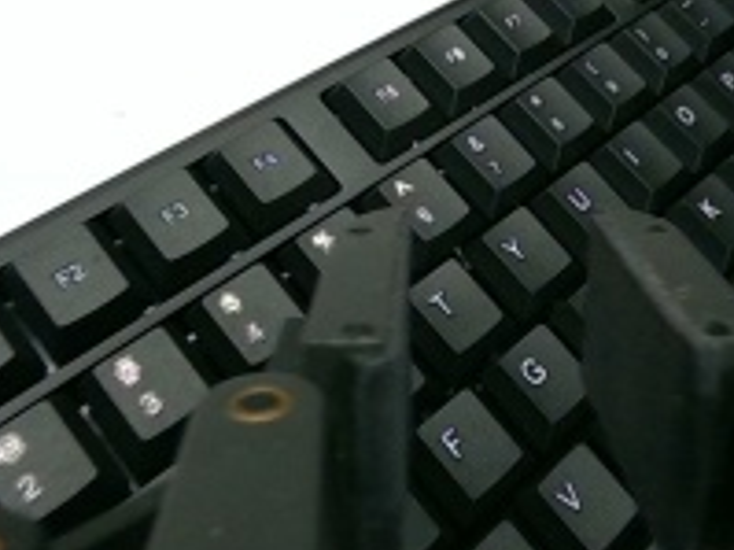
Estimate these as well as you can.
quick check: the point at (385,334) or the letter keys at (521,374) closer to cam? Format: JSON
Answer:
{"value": "point at (385,334)"}
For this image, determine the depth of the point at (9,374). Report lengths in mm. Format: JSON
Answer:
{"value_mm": 123}
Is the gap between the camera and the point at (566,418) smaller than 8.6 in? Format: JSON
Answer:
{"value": true}
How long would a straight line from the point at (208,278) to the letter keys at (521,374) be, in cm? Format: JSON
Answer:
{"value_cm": 5.5}
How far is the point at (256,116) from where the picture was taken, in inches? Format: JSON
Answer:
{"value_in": 6.0}
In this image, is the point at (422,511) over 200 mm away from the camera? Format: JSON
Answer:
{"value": false}
